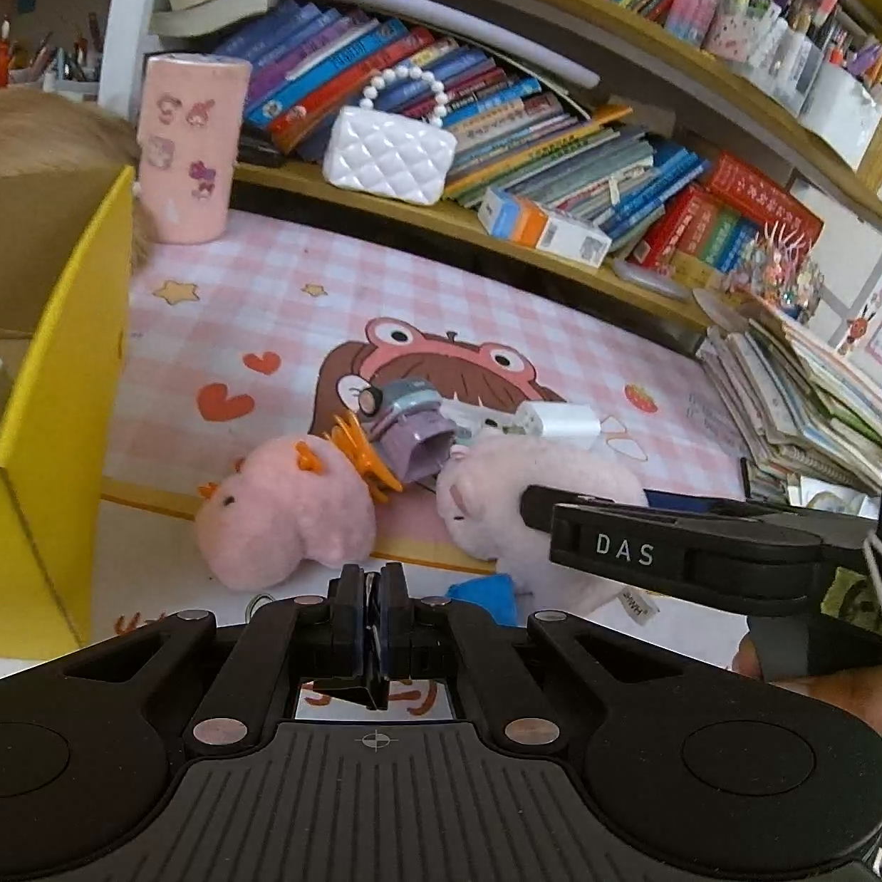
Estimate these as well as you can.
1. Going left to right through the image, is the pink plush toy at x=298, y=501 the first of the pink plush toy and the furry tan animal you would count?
no
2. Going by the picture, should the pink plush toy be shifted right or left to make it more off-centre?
left
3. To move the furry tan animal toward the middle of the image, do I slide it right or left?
right
